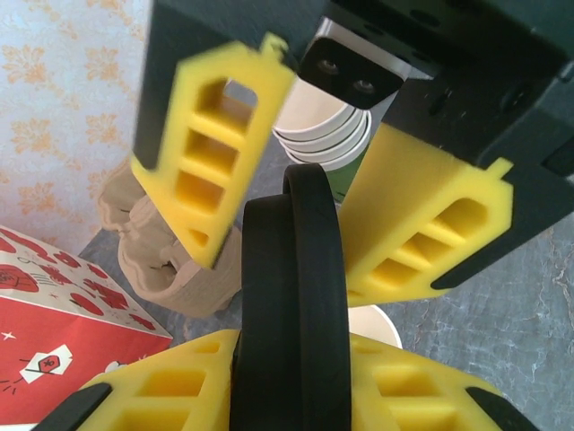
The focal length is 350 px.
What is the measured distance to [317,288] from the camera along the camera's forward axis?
6.5 cm

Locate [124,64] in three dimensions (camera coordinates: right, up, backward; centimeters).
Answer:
(-24.2, 23.2, -53.5)

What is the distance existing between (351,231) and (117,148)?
0.576 m

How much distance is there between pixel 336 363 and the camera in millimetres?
61

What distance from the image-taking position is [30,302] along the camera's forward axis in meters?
0.291

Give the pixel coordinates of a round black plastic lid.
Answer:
[291, 269]

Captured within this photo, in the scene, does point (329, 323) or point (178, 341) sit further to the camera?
point (178, 341)

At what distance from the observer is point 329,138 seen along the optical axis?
11.77 inches

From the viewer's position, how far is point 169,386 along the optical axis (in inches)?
2.82

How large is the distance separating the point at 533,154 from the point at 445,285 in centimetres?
4.0

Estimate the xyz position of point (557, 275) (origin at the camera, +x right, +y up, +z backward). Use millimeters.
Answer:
(241, -52, -306)

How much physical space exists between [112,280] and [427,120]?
53.1 cm

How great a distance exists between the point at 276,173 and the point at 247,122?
0.424 metres

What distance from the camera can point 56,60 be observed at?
476 millimetres

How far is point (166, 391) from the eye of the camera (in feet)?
0.235

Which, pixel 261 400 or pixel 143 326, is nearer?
pixel 261 400

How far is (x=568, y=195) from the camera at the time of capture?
0.221 feet

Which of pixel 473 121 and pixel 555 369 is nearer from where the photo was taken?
pixel 473 121
